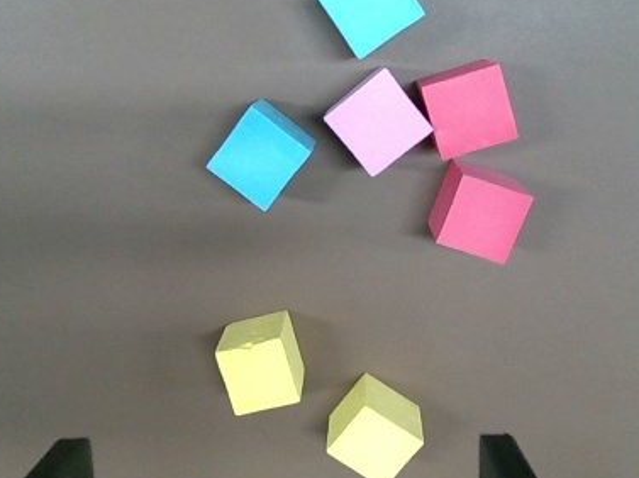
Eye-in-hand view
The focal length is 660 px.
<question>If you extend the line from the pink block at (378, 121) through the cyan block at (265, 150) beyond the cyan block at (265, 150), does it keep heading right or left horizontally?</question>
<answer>Left</answer>
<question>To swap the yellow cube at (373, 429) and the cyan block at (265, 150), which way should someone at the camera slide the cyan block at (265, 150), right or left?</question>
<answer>Right</answer>
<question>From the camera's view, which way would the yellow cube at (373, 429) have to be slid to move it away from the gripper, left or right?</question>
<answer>Right</answer>
